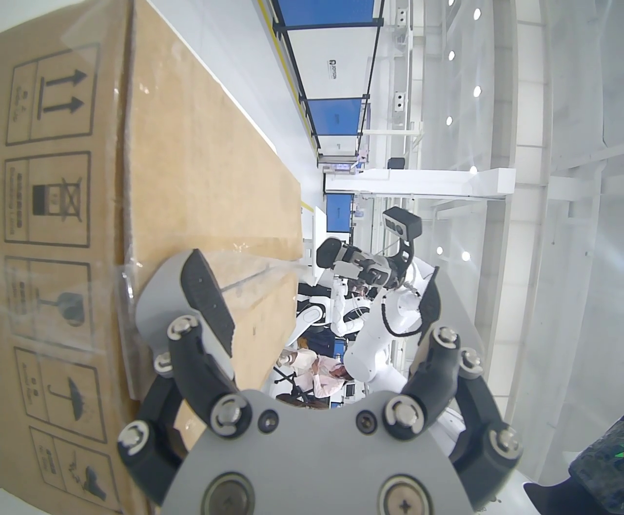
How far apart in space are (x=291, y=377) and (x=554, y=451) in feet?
15.310

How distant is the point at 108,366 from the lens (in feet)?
0.258

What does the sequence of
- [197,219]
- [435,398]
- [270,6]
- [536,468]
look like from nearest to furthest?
[435,398], [197,219], [270,6], [536,468]

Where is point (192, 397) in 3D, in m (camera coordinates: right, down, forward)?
(-0.037, 0.041, 0.066)

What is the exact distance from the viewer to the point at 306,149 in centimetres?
462.1

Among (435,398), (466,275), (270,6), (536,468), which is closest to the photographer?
(435,398)

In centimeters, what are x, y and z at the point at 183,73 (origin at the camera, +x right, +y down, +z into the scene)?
(-6.0, -8.1, 9.7)

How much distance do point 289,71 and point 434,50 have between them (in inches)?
177.70

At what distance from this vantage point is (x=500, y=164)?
4.378 m

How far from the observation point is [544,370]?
12.404 ft

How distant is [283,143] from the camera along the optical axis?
309.3 centimetres

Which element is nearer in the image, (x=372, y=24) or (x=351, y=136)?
(x=372, y=24)

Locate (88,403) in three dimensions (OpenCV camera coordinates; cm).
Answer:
(-8.7, 5.5, 8.1)

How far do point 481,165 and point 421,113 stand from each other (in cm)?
203.0

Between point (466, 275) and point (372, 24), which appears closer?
point (372, 24)

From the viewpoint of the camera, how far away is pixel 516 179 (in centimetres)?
412.9

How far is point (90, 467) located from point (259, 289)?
0.471 ft

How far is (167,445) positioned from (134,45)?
130 millimetres

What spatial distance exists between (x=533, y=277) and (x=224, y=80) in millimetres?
5586

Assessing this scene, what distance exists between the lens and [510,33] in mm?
3717

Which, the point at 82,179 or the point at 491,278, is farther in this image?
the point at 491,278

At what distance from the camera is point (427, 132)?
5648mm

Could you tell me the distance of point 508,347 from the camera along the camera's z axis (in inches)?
173.48
